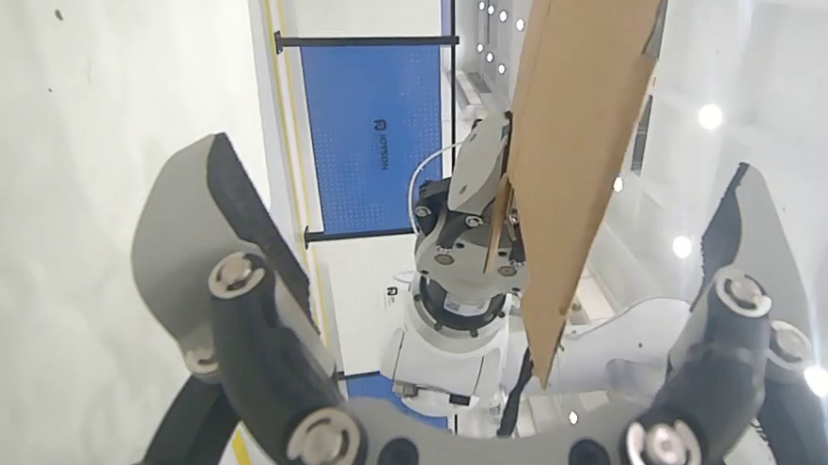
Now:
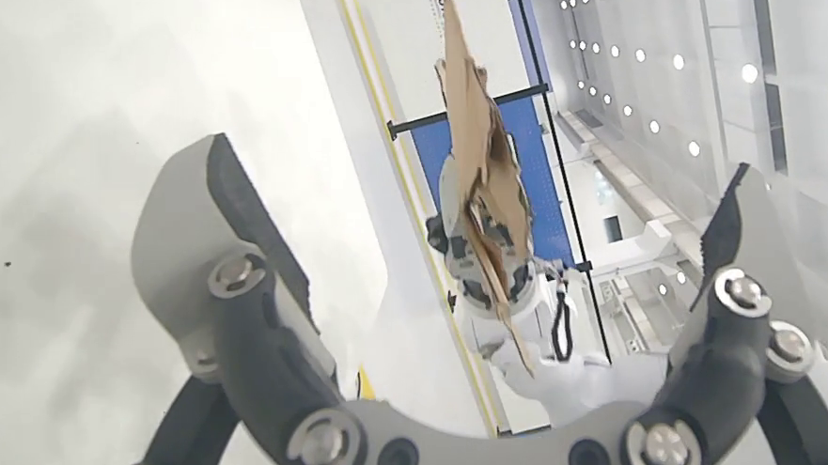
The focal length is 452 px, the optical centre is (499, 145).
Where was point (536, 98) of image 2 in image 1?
[444, 48]
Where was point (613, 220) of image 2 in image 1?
hidden
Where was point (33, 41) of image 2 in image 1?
out of view
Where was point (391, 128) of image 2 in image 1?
[278, 39]
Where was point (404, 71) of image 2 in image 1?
out of view
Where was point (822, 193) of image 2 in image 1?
[665, 198]
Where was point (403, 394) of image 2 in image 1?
hidden
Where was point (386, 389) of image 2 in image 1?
hidden
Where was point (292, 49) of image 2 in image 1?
out of view
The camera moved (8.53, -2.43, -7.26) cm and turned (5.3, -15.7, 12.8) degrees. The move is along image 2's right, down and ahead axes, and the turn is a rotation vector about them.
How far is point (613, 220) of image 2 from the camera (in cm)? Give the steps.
In image 1: hidden, so can't triangulate
Depth ≈ 750.2 cm
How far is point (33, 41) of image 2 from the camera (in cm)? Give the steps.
In image 1: out of view, so can't triangulate
Depth ≈ 24.8 cm
